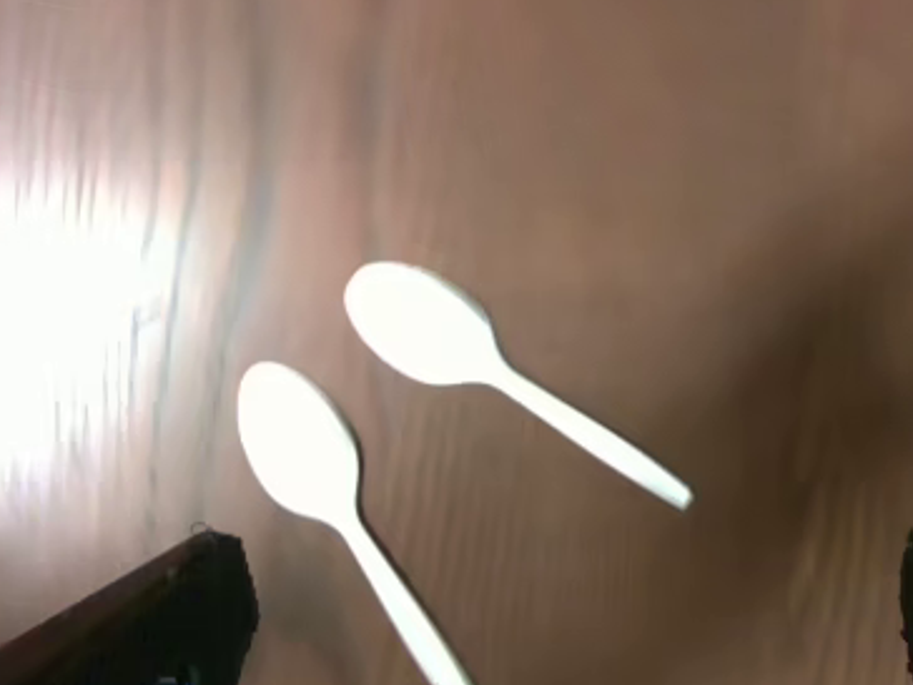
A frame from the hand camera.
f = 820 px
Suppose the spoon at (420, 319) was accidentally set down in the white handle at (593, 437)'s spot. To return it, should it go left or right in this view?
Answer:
left
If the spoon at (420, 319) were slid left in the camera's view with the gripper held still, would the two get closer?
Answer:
no
